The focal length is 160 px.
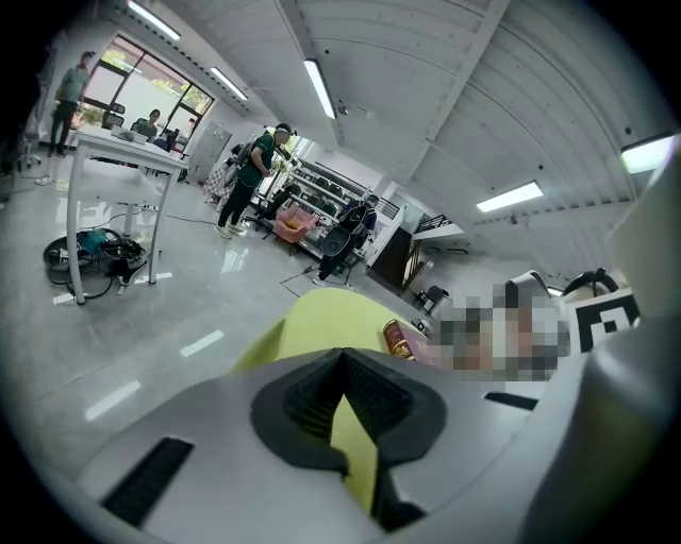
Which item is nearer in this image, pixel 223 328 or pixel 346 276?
pixel 223 328

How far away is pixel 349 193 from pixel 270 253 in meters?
2.084

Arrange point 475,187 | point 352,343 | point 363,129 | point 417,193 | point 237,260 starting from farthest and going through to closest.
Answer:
point 417,193
point 363,129
point 475,187
point 237,260
point 352,343

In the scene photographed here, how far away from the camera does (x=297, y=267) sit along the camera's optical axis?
2.512 m

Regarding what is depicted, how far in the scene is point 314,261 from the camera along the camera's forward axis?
3.265 m

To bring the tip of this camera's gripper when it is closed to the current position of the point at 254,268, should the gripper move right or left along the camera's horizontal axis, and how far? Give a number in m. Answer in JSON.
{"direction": "left", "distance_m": 0.996}

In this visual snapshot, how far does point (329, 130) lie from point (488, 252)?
515.0cm

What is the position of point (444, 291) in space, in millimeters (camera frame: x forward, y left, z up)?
(4552, -3325, -656)

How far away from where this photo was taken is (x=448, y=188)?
2.678 meters

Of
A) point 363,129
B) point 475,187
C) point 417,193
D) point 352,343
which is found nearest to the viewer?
point 352,343

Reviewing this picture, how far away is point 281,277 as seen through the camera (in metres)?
1.913

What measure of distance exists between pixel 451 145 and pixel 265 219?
3.586m

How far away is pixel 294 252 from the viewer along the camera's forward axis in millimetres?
3089

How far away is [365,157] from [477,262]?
14.133ft

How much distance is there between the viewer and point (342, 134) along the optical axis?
3.001 metres

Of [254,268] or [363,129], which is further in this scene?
[363,129]

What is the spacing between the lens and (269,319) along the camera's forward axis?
3.922ft

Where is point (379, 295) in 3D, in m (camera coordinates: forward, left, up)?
(3.841, -0.973, -0.611)

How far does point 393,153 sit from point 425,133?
1.071 meters

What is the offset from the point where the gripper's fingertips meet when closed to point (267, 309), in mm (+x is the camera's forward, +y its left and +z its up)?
(1176, 626, -279)

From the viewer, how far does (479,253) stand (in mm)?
3996

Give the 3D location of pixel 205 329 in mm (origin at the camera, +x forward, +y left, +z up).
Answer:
(763, 801, -354)

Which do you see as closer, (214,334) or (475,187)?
(214,334)

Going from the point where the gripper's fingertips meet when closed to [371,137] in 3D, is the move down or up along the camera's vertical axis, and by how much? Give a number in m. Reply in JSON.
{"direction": "up", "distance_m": 2.714}

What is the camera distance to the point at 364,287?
3.764 meters

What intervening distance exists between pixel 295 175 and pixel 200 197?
7.162 feet

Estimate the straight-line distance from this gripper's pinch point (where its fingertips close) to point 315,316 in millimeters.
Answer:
182
